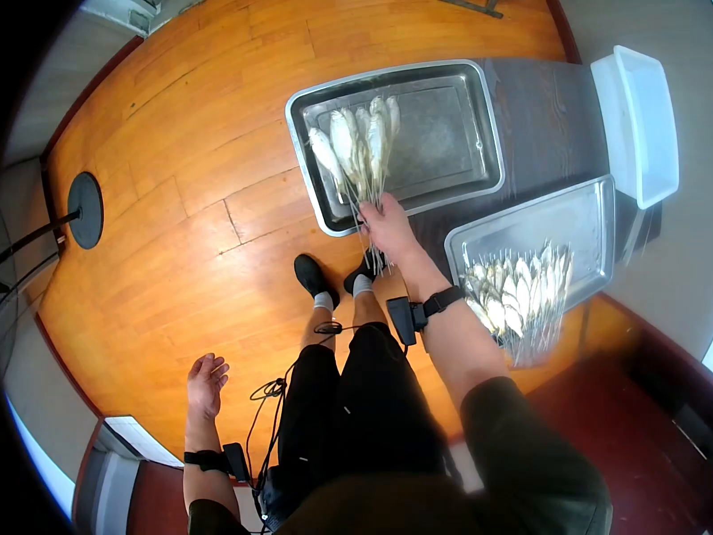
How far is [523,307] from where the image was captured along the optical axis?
0.604 m

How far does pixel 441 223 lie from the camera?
0.574 meters

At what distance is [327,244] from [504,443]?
959 mm

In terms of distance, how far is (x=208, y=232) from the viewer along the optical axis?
1.016 meters

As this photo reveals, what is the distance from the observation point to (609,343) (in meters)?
1.307

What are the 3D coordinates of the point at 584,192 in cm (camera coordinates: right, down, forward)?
(61.9, -21.7, 54.2)

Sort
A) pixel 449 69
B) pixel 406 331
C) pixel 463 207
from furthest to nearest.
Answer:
1. pixel 463 207
2. pixel 449 69
3. pixel 406 331

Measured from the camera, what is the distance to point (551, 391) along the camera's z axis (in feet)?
4.689

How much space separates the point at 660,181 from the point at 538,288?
0.583 metres

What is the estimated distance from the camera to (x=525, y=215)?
0.565 metres

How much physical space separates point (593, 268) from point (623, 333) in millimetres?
1443

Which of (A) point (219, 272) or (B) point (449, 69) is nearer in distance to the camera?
(B) point (449, 69)

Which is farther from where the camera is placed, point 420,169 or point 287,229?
point 287,229

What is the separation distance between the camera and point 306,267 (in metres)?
1.079

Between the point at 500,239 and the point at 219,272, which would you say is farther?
the point at 219,272

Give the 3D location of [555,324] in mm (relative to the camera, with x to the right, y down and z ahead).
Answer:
(587, 173, 646)

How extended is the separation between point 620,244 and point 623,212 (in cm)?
12.1

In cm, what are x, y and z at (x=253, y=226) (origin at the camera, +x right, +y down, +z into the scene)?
(-41.3, -15.9, 102.5)

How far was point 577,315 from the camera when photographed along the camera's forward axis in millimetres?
1425

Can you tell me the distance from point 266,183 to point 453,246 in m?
0.732

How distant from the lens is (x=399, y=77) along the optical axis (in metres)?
0.444

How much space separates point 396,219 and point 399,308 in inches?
5.71

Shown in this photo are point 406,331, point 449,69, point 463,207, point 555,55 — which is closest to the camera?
point 406,331
